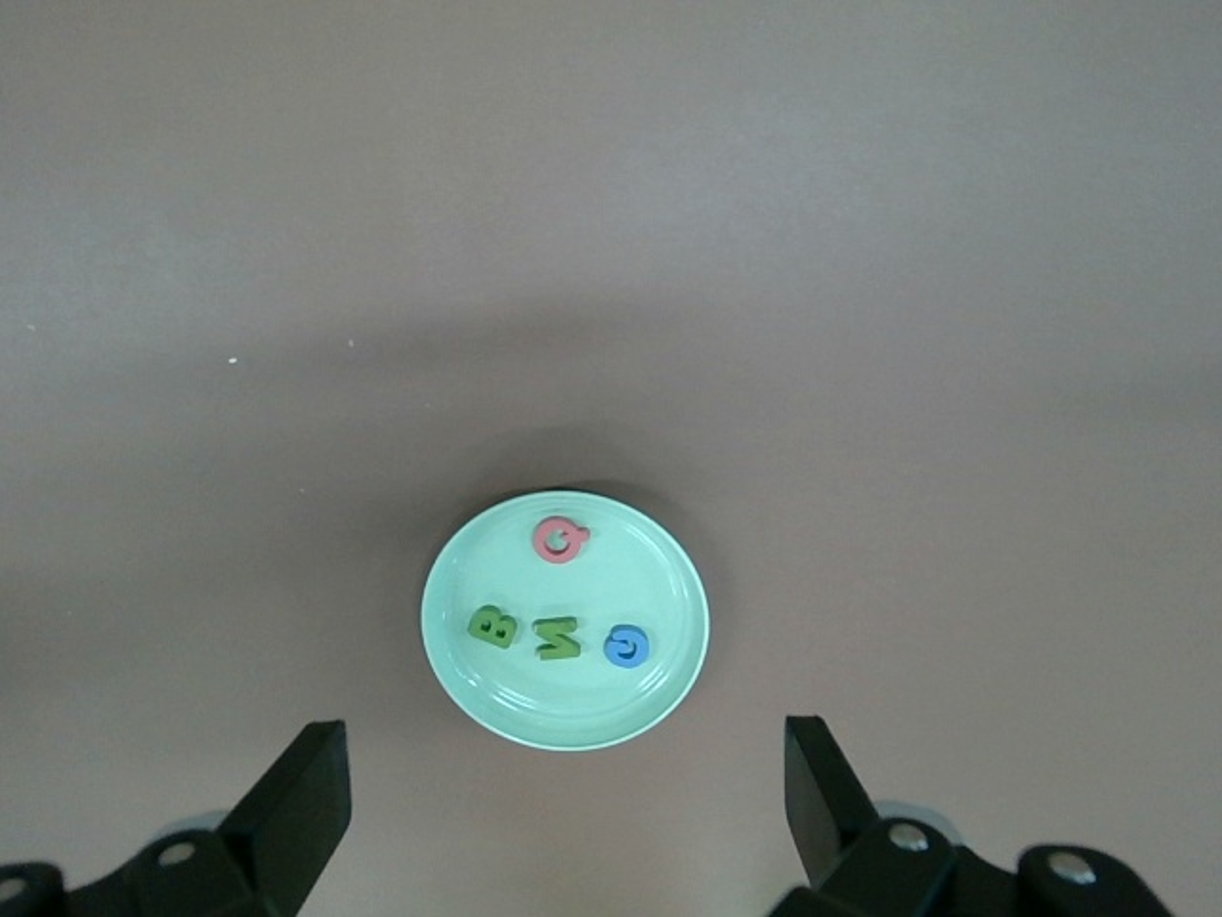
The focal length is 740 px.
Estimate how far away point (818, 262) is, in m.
0.464
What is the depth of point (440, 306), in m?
0.477
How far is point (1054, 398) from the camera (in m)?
0.482
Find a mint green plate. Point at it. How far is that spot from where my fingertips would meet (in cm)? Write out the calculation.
Where the fingertips would meet: pixel (566, 730), depth ≈ 16.4 cm
Mint green plate: pixel (631, 577), depth ≈ 52.0 cm
Forward = object depth - fingertip depth = 52.0 - 16.4 = 35.6 cm
Right of the fingertips ≈ 2.2 cm
Down from the fingertips ≈ 2.2 cm
Distance = sqrt(forward^2 + right^2 + down^2) = sqrt(35.6^2 + 2.2^2 + 2.2^2) = 35.7 cm
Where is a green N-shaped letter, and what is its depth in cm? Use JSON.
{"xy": [554, 629], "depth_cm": 52.7}
